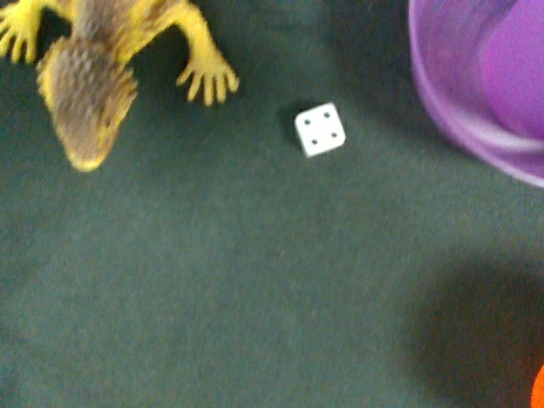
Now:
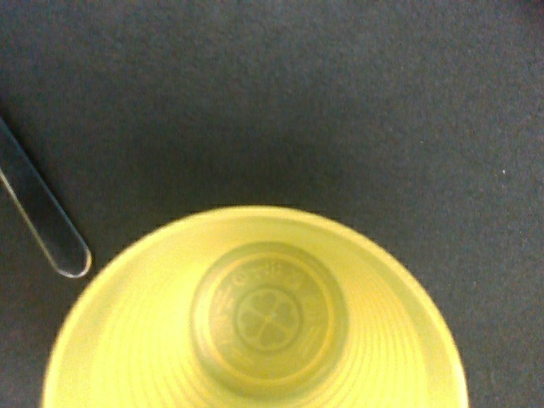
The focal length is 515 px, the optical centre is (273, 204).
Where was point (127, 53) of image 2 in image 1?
[87, 366]
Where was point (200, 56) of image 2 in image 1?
[145, 379]
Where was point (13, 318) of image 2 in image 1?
out of view
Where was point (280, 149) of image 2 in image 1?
out of view
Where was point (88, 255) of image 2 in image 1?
out of view
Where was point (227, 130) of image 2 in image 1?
out of view
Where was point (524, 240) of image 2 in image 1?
out of view
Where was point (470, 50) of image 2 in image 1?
out of view
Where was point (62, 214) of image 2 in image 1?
out of view
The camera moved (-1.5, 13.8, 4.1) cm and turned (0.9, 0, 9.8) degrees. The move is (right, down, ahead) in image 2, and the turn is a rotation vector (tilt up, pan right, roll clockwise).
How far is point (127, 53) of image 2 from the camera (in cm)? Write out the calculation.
Same point in image 1: (87, 366)
Lens distortion: small
Without the rotation = (87, 366) rotated by (-0.9, 0, -9.8) degrees = (117, 404)
Parallax in y = 404 - 53 = 351 px
Pixels from centre = 404 - 204 = 200 px
Depth = (focal length · move down - pixels from centre · move ahead) / parallax = (515 · 13.8 - 200 · 4.1) / 351 = (7107 - 820) / 351 = 6287 / 351 = 17.9 cm
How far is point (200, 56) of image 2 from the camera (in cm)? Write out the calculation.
Same point in image 1: (145, 379)
Lens distortion: small
Without the rotation = (145, 379) rotated by (-0.9, 0, -9.8) degrees = (177, 407)
Parallax in y = 407 - 56 = 351 px
Pixels from centre = 407 - 204 = 203 px
Depth = (focal length · move down - pixels from centre · move ahead) / parallax = (515 · 13.8 - 203 · 4.1) / 351 = (7107 - 832.3) / 351 = 6274.7 / 351 = 17.9 cm
